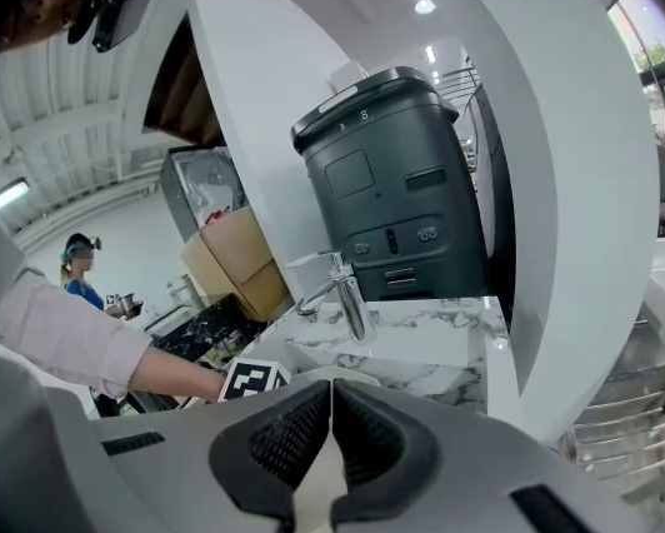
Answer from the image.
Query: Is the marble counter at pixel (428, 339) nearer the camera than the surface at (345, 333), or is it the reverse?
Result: The marble counter at pixel (428, 339), by the look of it.
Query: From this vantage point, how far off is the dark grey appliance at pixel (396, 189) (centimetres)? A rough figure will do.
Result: 55 centimetres.
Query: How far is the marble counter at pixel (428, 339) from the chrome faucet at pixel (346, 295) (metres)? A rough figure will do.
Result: They're about 0.15 metres apart.
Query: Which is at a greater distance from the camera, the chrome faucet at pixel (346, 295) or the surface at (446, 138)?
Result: The surface at (446, 138) is further away.
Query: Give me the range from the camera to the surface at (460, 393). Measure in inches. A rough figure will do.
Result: 9 inches or so.
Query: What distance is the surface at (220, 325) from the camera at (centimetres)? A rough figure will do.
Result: It's 71 centimetres away.
